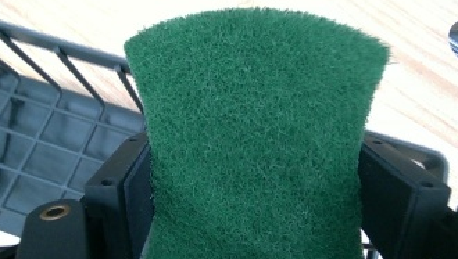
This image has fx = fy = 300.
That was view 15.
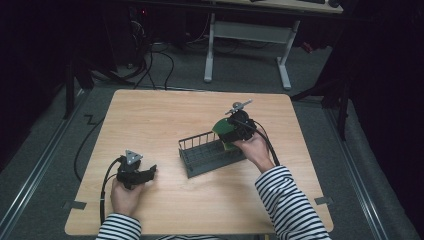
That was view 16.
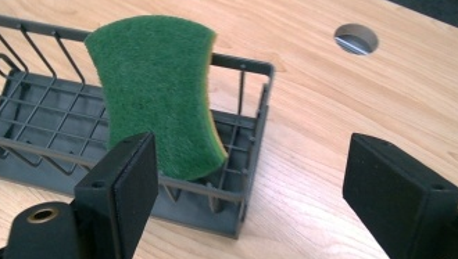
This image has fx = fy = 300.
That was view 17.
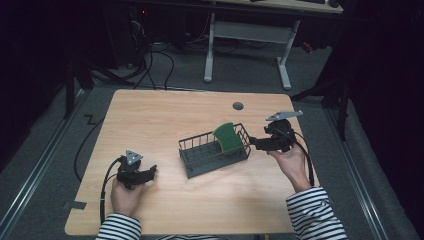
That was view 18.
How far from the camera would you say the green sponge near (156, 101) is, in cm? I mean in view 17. 17.8 centimeters
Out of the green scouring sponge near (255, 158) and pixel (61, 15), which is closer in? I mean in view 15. The green scouring sponge near (255, 158)
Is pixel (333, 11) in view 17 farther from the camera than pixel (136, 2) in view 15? Yes
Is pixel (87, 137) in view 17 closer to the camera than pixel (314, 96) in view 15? No
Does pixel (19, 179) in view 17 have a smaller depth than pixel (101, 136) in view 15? No
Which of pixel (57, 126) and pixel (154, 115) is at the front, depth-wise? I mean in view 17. Pixel (154, 115)
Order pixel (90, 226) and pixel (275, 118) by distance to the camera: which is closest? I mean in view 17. Pixel (90, 226)
